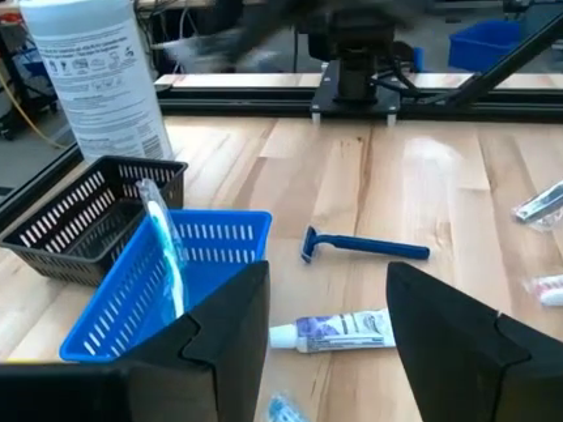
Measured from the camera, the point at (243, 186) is 50.3cm away.
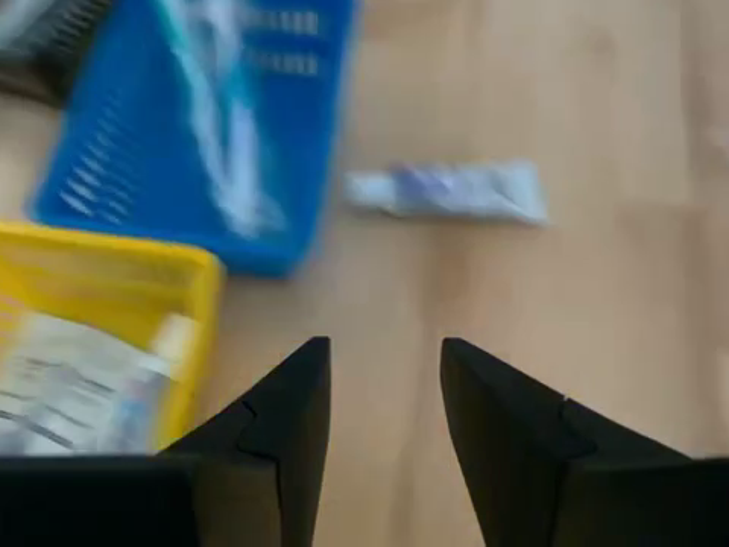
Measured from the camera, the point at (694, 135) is 29.1cm away.
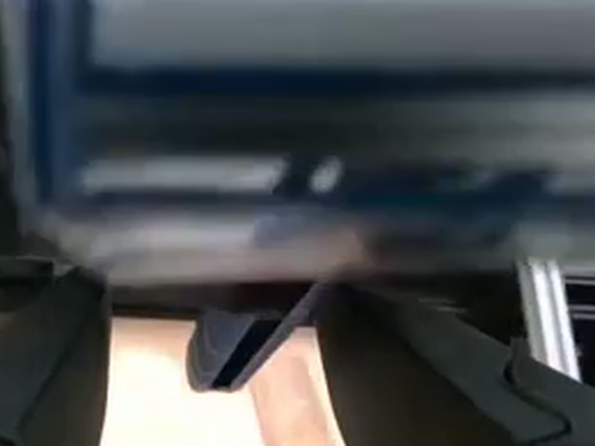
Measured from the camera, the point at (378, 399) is 8.9cm away.
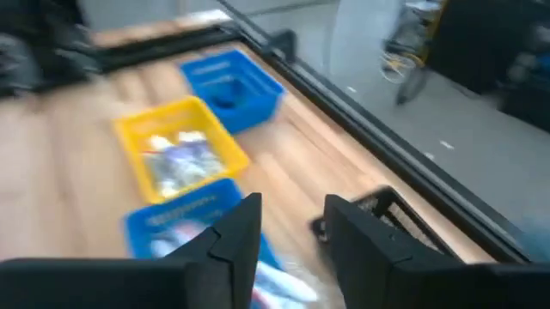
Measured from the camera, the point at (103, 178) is 36.3cm away.
